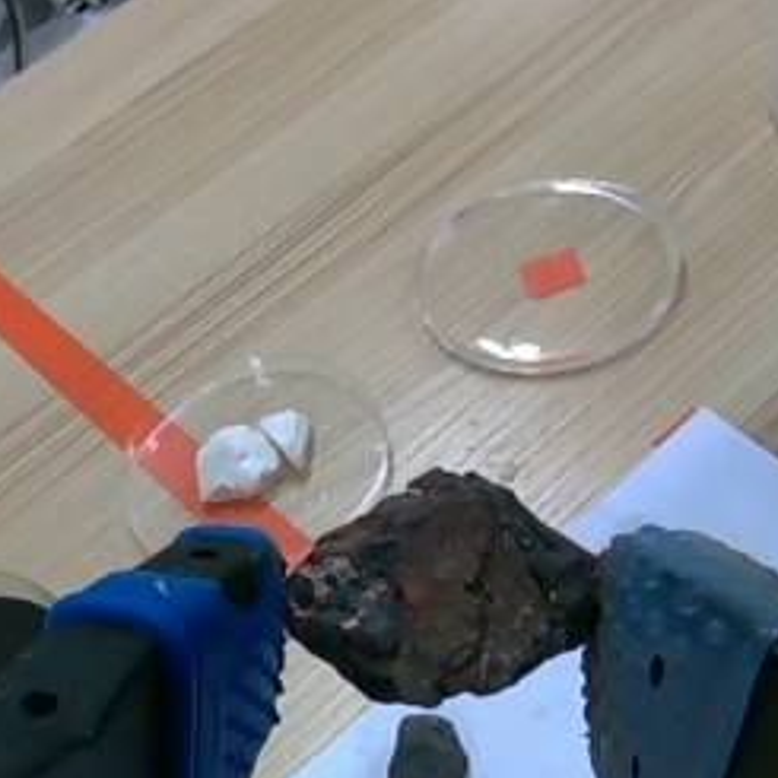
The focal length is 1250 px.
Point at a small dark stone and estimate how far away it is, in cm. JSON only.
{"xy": [423, 766], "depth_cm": 33.4}
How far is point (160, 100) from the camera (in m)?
0.567
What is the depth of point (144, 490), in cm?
43.5
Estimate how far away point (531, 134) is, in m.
0.495
